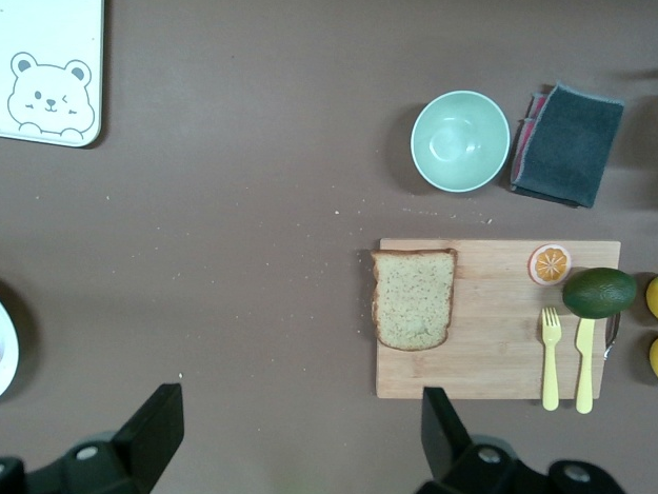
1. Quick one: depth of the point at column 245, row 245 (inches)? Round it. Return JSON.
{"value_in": 23}
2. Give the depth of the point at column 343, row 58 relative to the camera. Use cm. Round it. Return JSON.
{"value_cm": 53}
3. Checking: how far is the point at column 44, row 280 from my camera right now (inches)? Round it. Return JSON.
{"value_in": 23}
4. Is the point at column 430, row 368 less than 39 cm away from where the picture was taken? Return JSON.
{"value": false}
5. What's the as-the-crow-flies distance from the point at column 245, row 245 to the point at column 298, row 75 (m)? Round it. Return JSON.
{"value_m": 0.24}
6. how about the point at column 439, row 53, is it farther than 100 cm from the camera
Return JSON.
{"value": false}
